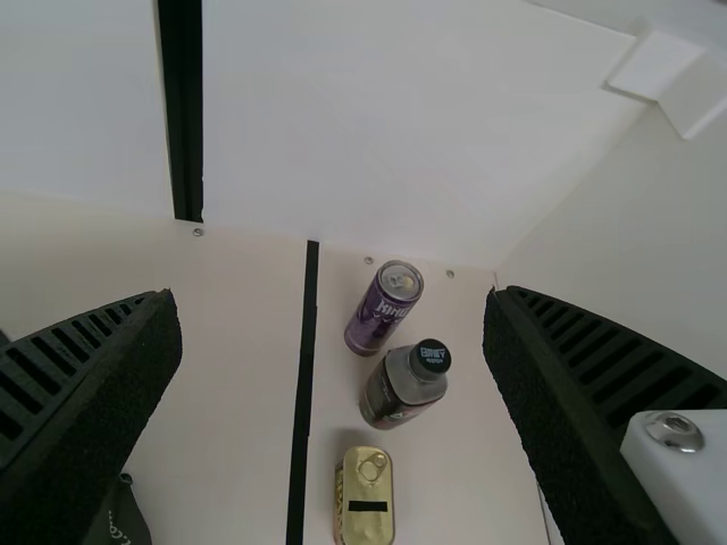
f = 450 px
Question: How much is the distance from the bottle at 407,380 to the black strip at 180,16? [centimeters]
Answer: 41 centimeters.

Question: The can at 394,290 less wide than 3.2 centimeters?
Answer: No.

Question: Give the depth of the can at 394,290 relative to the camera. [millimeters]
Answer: 497 millimeters.

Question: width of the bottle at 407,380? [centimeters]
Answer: 7 centimeters.

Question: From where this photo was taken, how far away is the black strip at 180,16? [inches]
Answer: 16 inches.

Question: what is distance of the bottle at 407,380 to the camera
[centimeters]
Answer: 46 centimeters.

